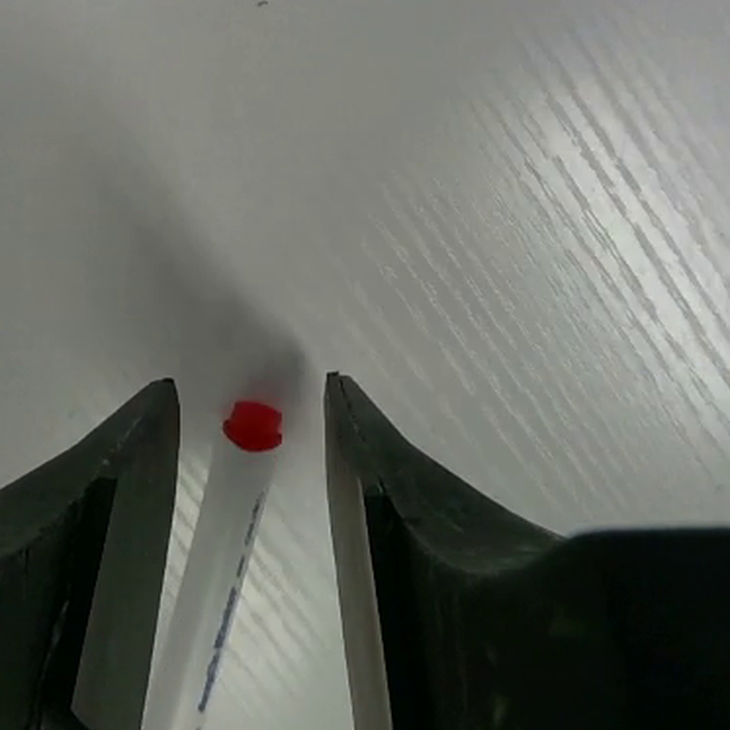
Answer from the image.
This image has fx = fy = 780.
Question: Does the ray from the fingers go within 4.2 centimetres of the red cap at pixel (255, 425)? (Y/N)
Answer: Y

Question: How far to the left or right of where the gripper is pointing is the white pen at pixel (241, 468) (centimeters)?
Answer: left: 0.3 centimetres

Question: Let me know the depth of the white pen at pixel (241, 468). In centimeters, please.
Answer: roughly 16.9 centimetres

